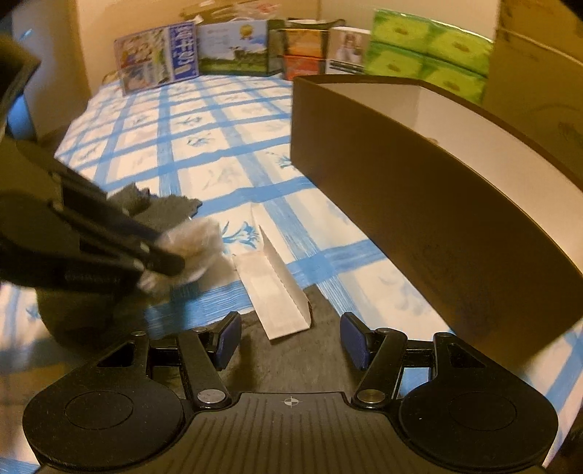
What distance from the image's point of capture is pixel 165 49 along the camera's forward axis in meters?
0.650

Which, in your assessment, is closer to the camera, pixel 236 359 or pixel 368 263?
pixel 236 359

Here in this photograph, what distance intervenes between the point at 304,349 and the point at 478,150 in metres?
0.373

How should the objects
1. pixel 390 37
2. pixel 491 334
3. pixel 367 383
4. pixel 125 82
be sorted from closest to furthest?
pixel 367 383 < pixel 491 334 < pixel 390 37 < pixel 125 82

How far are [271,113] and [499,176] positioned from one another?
0.418 meters

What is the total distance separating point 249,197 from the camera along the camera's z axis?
0.976 feet

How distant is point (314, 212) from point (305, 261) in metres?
0.068

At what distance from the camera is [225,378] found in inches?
6.30

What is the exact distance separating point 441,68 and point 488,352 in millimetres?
499

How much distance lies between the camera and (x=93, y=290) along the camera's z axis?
0.320ft

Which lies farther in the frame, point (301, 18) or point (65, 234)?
point (301, 18)

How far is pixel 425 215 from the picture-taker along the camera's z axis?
18.5 cm

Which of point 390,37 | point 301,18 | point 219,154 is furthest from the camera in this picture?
point 301,18

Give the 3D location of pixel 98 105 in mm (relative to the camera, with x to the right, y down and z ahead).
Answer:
(-664, -505, 665)

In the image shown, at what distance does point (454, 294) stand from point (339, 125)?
0.178 meters

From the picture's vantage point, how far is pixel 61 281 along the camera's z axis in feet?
0.264

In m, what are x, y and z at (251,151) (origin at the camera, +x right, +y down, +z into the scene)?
(-0.056, -0.144, 0.371)

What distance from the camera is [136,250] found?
133 millimetres

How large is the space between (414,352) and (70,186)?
204mm

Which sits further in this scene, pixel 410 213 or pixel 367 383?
pixel 410 213

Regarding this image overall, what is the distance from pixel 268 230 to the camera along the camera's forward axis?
26.2 centimetres

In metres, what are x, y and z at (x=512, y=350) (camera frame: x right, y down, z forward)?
(0.158, 0.069, 0.137)

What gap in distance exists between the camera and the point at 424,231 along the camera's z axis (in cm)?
19.1
